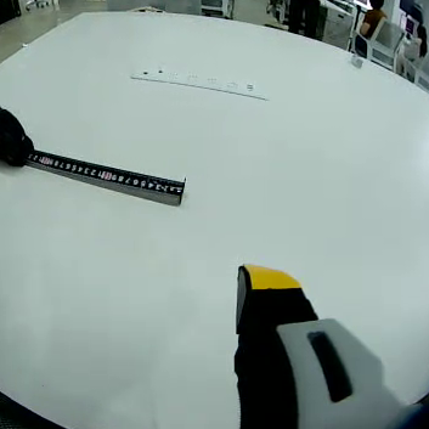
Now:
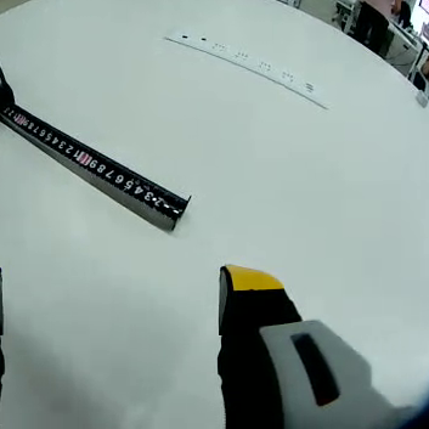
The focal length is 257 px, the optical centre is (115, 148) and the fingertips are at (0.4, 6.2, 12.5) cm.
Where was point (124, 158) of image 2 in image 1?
[134, 167]
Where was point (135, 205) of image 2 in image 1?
[150, 195]
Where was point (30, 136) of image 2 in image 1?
[59, 171]
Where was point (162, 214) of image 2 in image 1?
[172, 195]
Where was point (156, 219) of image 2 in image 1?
[167, 200]
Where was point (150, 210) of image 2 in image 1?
[162, 195]
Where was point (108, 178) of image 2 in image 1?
[128, 183]
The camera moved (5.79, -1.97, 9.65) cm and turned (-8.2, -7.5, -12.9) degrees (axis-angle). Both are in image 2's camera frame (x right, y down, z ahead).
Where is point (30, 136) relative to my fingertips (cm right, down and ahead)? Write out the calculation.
In image 1: (59, 171)
Lens distortion: small
Without the rotation = (59, 171) rotated by (8.2, 7.5, 12.9) degrees = (94, 125)
Shift in x = 94 − 30 = 64 px
Pixels from centre = 94 − 115 = -21 px
Depth = (focal length × move right − pixels from centre × move ahead) ÷ shift = (257 × 5.79 − (-21) × 9.65) ÷ 64 = (1488.03 − (-202.65)) ÷ 64 = 1690.68 ÷ 64 = 26.4 cm
Right of the camera ≈ -9.0 cm
Down from the camera ≈ -1.2 cm
Offset = (right, down, depth) − fingertips = (-9.0, -1.2, 26.4) − (0.4, 6.2, 12.5) = (-9.4, -7.4, 13.9) cm
Is that point where the fingertips would close? no
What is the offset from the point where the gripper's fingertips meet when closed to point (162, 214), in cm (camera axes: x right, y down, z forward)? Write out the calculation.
In image 1: (172, 195)
Lens distortion: small
Without the rotation = (172, 195) rotated by (8.2, 7.5, 12.9) degrees = (199, 174)
Shift in y = 174 − 214 = -40 px
Pixels from centre = 174 − 148 = 26 px
Depth = (focal length × move down − pixels from centre × move ahead) ÷ shift = (257 × (-1.97) − 26 × 9.65) ÷ (-40) = (-506.29 − 250.9) ÷ (-40) = -757.19 ÷ (-40) = 18.9 cm
Right of the camera ≈ 3.6 cm
Down from the camera ≈ 5.0 cm
Offset = (right, down, depth) − fingertips = (3.6, 5.0, 18.9) − (0.4, 6.2, 12.5) = (3.2, -1.2, 6.4) cm
Is that point where the fingertips would close? no
